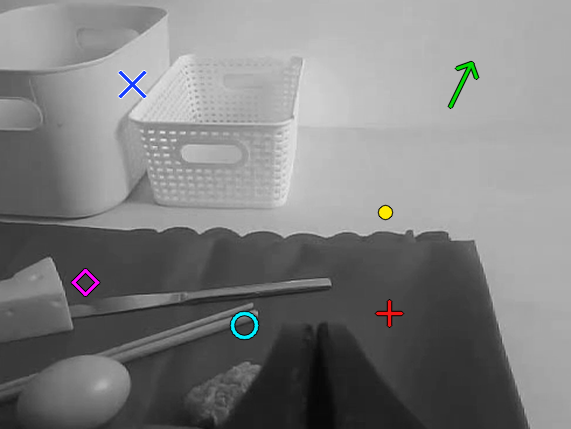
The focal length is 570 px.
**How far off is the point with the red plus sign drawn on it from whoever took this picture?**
about 41.1 cm

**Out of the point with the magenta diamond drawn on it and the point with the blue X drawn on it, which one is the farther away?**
the point with the blue X drawn on it

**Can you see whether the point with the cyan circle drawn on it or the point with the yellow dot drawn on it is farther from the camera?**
the point with the yellow dot drawn on it

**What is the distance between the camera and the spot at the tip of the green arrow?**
about 66.0 cm

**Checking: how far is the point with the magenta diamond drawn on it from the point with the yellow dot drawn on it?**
about 26.8 cm

